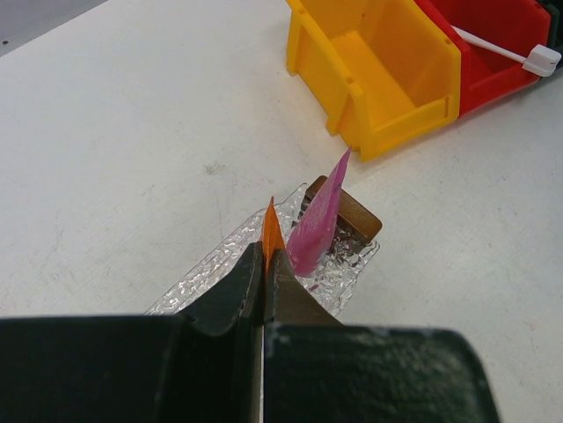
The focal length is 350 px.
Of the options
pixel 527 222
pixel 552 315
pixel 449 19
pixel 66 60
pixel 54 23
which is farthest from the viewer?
pixel 449 19

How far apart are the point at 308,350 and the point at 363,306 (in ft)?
0.962

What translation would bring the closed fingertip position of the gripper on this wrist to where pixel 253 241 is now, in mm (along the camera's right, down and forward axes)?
(-19, 6, 170)

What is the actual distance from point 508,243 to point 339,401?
15.08 inches

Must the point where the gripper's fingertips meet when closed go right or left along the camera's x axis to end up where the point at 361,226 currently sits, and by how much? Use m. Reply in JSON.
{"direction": "right", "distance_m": 0.063}

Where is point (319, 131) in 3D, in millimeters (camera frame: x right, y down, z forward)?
(43, -89, 370)

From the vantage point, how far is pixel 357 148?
339mm

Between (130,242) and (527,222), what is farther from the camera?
(527,222)

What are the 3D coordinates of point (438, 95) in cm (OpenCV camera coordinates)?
(16.4, -12.4, 35.5)

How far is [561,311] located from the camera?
320 millimetres

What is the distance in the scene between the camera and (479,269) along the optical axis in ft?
1.079

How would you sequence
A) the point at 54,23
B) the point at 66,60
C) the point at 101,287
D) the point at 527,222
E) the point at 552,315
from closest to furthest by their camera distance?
the point at 101,287, the point at 552,315, the point at 527,222, the point at 66,60, the point at 54,23

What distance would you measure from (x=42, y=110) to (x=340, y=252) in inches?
13.16

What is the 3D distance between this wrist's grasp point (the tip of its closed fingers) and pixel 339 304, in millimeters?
176

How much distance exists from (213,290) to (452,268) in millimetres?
297

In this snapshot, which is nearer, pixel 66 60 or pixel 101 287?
pixel 101 287

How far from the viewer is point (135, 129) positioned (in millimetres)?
353

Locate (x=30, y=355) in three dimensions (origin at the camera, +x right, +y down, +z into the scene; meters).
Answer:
(-0.023, 0.013, 0.031)

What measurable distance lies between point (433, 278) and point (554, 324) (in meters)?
0.118

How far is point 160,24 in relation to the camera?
0.407 m

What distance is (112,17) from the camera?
1.329 feet

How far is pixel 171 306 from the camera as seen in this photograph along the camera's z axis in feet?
0.961

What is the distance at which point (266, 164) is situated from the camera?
1.151 feet

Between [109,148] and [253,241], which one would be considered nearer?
[253,241]

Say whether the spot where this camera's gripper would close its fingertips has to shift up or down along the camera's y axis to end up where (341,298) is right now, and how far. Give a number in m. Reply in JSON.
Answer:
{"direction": "down", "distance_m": 0.056}

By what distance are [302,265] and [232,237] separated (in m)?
0.096

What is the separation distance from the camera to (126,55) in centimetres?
38.6
